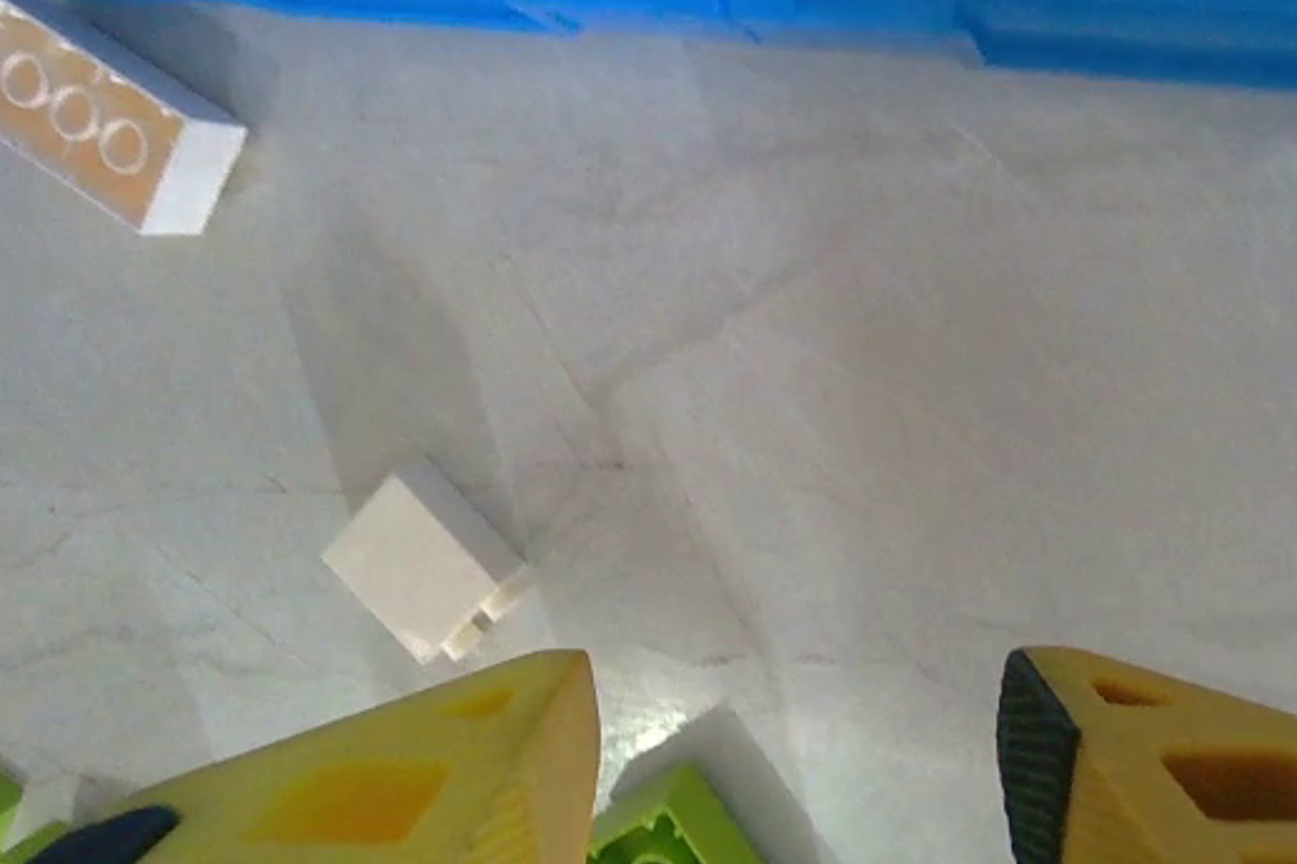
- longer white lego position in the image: (111,116)
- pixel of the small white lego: (426,562)
